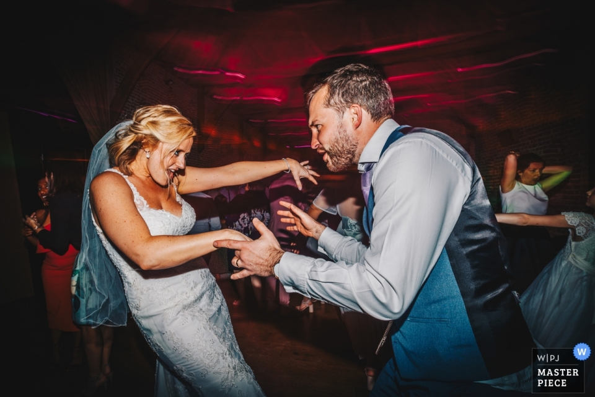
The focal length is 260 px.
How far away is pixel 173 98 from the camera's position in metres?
6.51

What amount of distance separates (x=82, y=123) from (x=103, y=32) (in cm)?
161

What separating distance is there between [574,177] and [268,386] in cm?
613

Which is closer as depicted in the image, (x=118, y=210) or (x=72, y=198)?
(x=118, y=210)

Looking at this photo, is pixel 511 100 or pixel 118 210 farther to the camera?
pixel 511 100

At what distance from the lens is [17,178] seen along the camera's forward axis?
4285 millimetres

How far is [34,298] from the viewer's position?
174 inches

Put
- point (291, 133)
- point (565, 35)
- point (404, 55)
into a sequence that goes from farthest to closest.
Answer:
point (291, 133)
point (404, 55)
point (565, 35)

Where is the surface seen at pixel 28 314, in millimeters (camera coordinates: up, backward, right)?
(-1763, -3932, -4084)

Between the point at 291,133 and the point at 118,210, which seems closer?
the point at 118,210

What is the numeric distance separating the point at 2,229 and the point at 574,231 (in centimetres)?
748

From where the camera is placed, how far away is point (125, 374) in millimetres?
2629

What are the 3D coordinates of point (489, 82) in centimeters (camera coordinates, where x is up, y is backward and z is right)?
(313, -698, 517)

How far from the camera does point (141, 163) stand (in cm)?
167

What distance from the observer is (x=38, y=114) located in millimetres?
4152

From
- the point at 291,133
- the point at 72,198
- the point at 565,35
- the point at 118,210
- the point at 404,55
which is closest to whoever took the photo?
the point at 118,210

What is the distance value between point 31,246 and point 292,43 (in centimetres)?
686

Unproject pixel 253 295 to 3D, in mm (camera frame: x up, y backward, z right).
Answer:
(-1758, -4699, -792)

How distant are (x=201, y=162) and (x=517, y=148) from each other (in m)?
8.18

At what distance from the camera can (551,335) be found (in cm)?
226

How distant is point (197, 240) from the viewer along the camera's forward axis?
1.22 m

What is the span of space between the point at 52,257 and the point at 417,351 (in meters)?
3.34

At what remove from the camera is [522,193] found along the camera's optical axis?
356 cm
